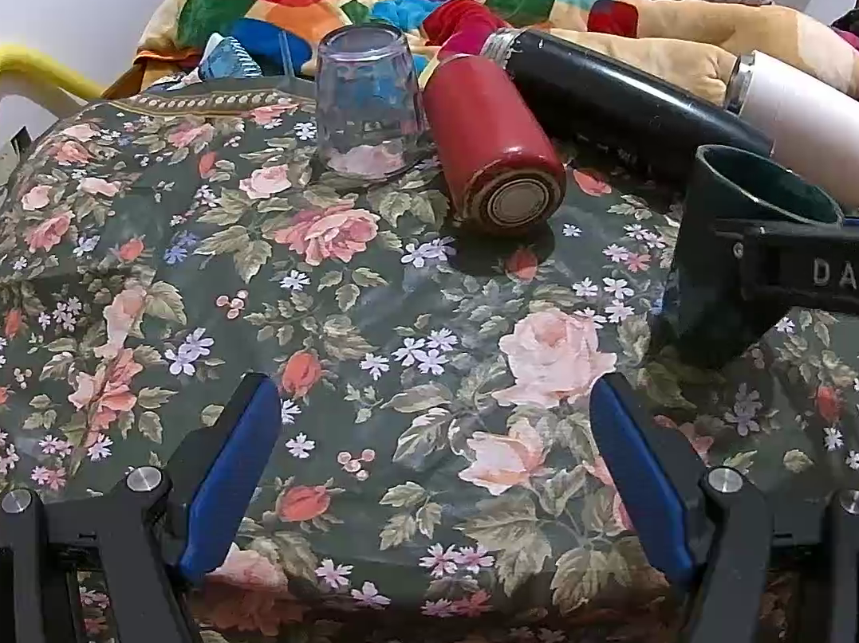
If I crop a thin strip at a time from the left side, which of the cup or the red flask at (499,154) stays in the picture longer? the cup
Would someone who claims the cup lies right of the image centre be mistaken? no
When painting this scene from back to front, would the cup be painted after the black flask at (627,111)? yes
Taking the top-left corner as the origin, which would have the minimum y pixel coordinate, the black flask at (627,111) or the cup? the black flask
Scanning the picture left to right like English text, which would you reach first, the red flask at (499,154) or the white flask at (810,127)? the red flask
